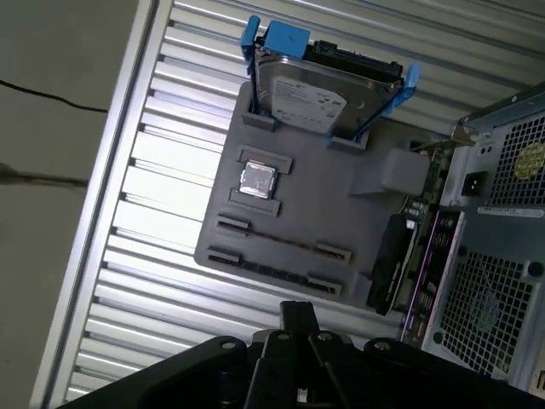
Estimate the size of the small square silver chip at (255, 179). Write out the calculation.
Physical span ≈ 3.4 cm
Edges: (241, 175), (273, 184)
Apparent span = √((273 - 241)² + (184 - 175)²) = 33 px
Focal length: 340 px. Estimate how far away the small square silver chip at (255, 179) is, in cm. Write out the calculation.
Depth = focal length × physical span / apparent span = 340 × 3.4 / 33 = 35.0 cm
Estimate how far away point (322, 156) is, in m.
0.362
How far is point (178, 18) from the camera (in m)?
0.366
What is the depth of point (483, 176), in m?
0.322
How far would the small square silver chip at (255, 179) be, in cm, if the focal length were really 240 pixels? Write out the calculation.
Depth = focal length × physical span / apparent span = 240 × 3.4 / 33 = 24.7 cm
